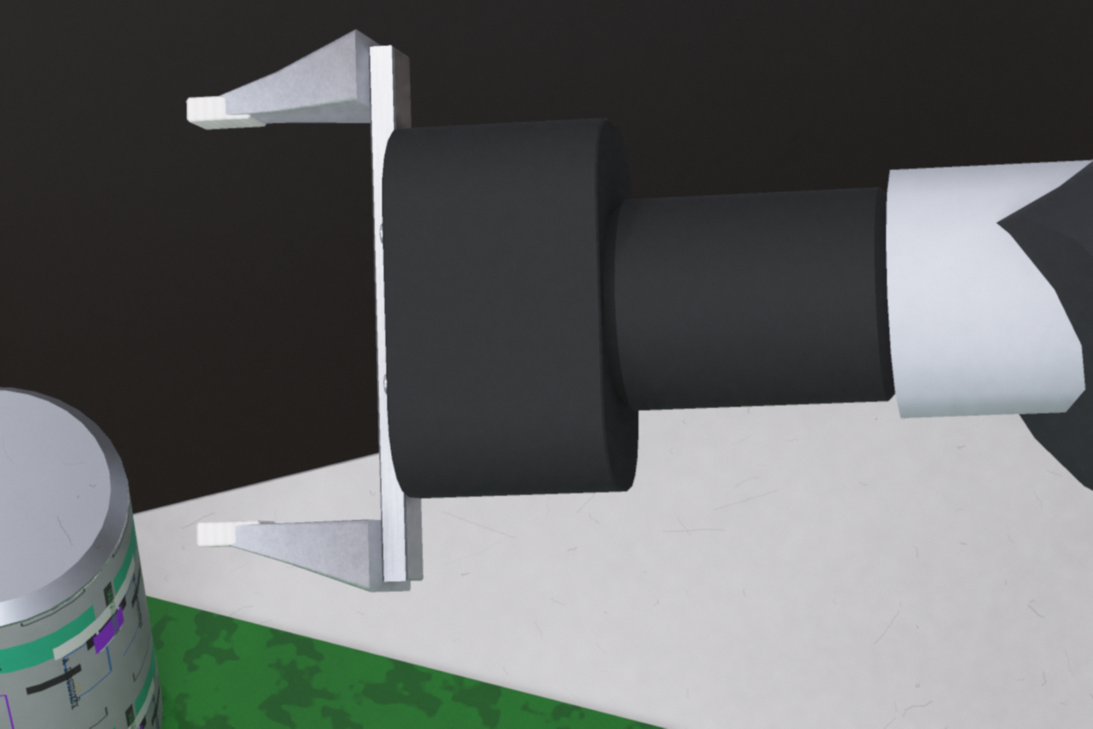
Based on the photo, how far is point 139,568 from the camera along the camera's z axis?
917mm

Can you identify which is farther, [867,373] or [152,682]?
[152,682]

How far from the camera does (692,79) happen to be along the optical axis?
1322mm

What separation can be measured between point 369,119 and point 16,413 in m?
0.134

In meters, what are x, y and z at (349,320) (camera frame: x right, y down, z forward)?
(-0.076, -0.017, 1.372)

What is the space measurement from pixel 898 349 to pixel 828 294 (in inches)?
0.77

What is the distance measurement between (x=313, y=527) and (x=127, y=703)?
0.475 feet

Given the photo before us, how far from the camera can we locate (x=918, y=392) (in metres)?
0.785

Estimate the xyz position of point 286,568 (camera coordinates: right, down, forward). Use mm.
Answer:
(-74, 58, 1010)

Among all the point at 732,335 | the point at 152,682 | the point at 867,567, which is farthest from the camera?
the point at 867,567

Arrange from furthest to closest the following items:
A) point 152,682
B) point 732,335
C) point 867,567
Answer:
1. point 867,567
2. point 152,682
3. point 732,335

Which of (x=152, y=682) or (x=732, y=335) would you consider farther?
(x=152, y=682)

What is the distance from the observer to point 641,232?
31.29 inches

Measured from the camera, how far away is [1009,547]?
1014mm

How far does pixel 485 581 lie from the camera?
1007mm

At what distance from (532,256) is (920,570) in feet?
0.844

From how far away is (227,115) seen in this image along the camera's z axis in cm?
82.5

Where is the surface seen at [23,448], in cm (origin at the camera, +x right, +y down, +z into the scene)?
(-13.2, 2.1, 89.7)

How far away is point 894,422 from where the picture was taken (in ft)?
3.415

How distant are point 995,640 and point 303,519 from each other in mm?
199

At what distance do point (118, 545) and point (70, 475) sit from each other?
23 mm

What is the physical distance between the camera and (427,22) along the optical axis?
1.253 m

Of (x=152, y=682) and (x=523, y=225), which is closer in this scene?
(x=523, y=225)
